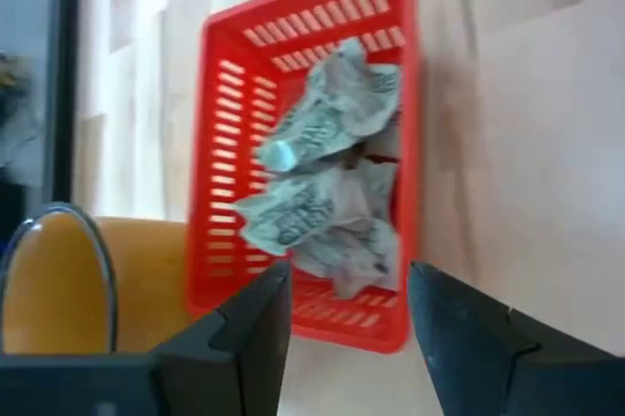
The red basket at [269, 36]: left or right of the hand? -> left
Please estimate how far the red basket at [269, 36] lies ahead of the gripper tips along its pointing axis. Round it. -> That'd be 0.12 m.
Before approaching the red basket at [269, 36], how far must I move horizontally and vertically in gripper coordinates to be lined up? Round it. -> The gripper should go 0.04 m to the left and 0.07 m up.
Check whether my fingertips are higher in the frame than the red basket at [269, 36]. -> No.
